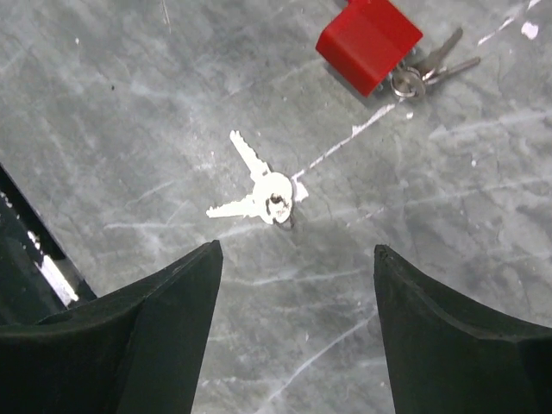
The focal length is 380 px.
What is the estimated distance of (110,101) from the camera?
202mm

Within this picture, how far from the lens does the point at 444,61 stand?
0.161 metres

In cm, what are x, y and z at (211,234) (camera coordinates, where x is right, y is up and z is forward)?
(-3.3, -1.4, 19.9)

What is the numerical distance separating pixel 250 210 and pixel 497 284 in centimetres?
12.5

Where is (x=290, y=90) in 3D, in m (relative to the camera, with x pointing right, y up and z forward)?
(0.007, 0.056, 0.179)

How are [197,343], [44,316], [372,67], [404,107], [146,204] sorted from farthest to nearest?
1. [44,316]
2. [146,204]
3. [404,107]
4. [372,67]
5. [197,343]

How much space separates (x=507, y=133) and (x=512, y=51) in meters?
0.035

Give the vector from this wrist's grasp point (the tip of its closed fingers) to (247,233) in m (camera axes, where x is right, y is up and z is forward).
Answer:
(-0.022, 0.005, 0.045)

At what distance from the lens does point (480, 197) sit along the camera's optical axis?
0.164m

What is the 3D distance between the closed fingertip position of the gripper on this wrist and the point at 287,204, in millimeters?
42

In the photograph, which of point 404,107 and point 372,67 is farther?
point 404,107

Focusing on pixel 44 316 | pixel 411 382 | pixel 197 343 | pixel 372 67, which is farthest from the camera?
pixel 44 316

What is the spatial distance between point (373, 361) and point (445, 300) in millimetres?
118

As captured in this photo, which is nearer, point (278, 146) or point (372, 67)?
point (372, 67)

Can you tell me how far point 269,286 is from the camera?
0.195 metres

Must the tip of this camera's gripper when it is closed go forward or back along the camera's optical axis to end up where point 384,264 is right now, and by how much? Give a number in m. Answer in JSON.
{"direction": "back", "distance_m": 0.026}

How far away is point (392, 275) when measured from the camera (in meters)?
0.109

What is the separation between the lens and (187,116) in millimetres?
193

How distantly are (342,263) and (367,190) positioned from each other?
38 millimetres

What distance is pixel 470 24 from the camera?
156 mm

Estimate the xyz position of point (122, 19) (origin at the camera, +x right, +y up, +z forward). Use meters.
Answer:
(-0.077, 0.095, 0.195)

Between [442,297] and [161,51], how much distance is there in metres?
0.174

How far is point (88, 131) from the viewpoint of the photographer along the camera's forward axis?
0.682ft

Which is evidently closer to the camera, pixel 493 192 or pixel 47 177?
pixel 493 192

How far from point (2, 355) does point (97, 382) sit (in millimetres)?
22

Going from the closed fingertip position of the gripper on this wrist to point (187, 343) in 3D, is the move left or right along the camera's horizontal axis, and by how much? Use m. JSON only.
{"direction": "left", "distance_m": 0.034}

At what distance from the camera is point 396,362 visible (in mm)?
108
